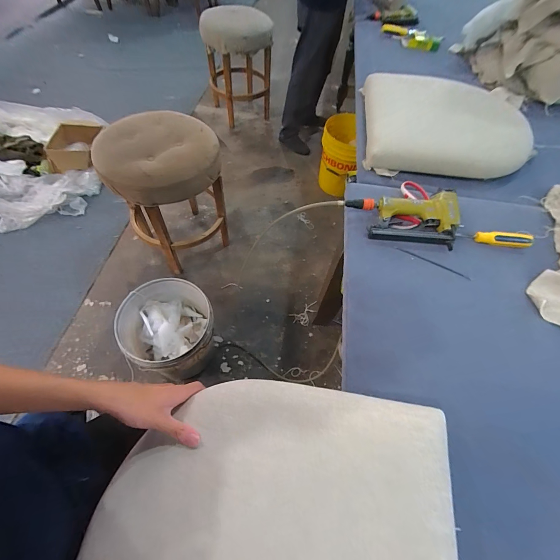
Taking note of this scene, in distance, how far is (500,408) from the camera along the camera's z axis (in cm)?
47.4

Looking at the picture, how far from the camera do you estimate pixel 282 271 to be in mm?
1480

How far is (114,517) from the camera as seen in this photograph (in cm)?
36.6

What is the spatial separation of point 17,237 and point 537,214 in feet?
7.363

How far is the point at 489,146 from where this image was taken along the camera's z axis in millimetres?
757

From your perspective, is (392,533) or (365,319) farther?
(365,319)

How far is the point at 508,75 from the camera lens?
94.1 cm

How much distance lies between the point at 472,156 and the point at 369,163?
277mm

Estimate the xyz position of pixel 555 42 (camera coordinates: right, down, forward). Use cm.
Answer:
(86.2, -74.4, 88.8)

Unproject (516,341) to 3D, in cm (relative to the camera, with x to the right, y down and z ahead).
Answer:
(44.6, 11.6, 53.4)

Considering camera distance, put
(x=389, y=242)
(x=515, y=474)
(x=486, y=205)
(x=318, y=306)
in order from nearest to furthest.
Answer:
(x=515, y=474) → (x=389, y=242) → (x=486, y=205) → (x=318, y=306)

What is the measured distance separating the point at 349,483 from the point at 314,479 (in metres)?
0.043

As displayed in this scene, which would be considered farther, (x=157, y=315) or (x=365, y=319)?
(x=157, y=315)

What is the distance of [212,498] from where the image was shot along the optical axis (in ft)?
1.168

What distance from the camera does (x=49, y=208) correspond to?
5.087 ft

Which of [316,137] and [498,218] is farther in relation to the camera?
[316,137]

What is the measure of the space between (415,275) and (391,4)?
1429mm

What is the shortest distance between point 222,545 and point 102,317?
122.6cm

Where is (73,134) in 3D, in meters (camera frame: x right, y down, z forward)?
(-1.354, -0.950, 1.855)

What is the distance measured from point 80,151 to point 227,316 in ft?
4.616

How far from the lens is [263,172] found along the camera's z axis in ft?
6.185

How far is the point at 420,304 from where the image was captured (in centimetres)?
54.7

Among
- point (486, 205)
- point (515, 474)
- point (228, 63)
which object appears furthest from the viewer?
point (228, 63)
